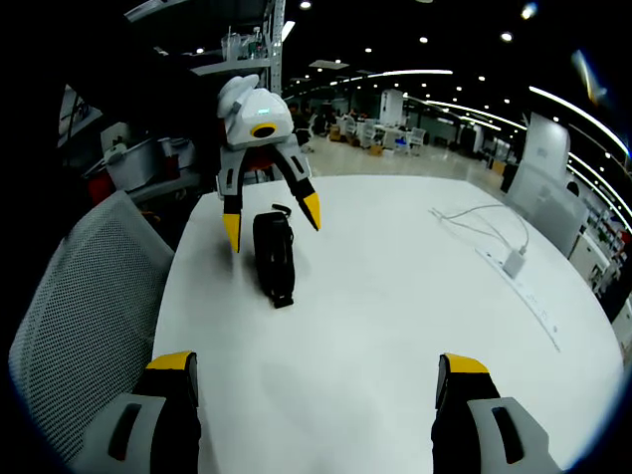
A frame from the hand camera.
**how far away is the point at (355,141) from the camera in this shot
Answer in mm. Leave out the unit.**
4213

**Which is nearer to us in this shot, the point at (320,150) or the point at (166,332)?**
point at (166,332)

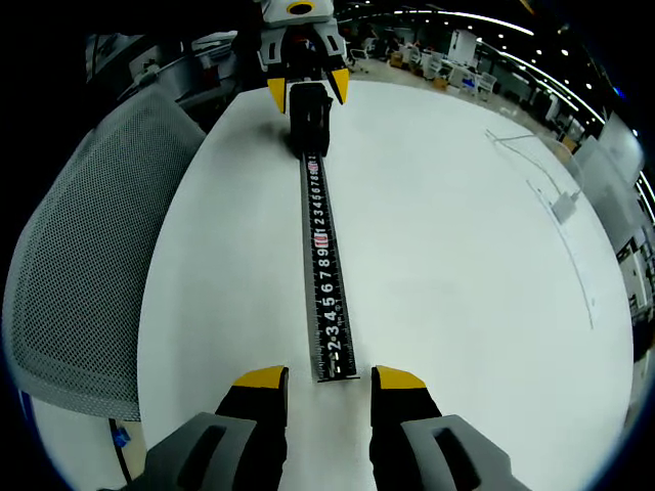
**how far away is the point at (145,271) from the camera in this shot
Answer in mm. Leave out the unit.**
187

**Which is nearer to us in this shot, the point at (304,284) or the point at (310,397)?**
point at (310,397)

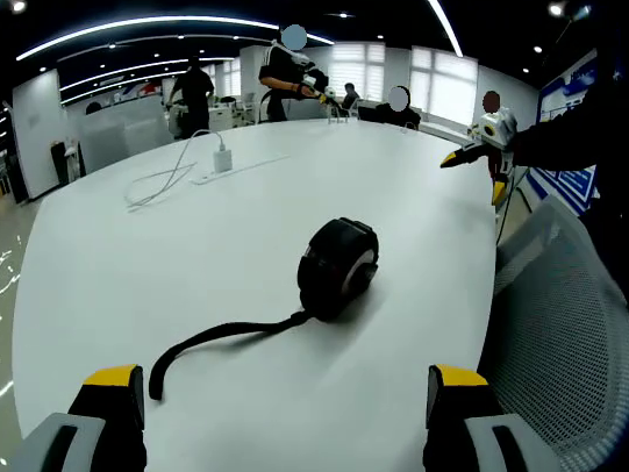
**how far away is the point at (222,307) from the camera in this shot
Answer in mm. Leave out the unit.**
233

**Which is nearer to us in this shot, the point at (234,412) or the point at (426,84)?**
point at (234,412)

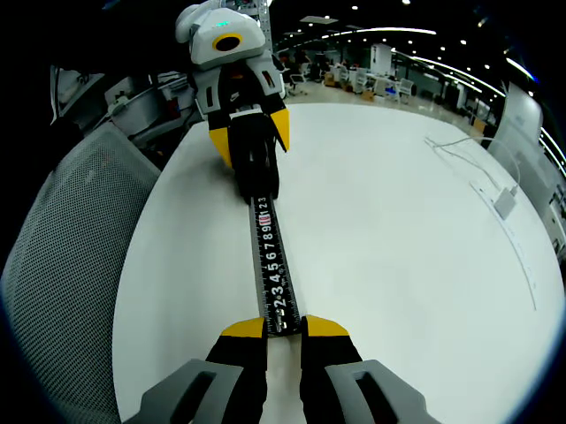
**how far away is the point at (249,69) from the camera in this shot
Answer in mm. Leave out the unit.**
152

**Which is nearer to us in this shot, the point at (399,93) or the point at (186,275)?**
point at (186,275)

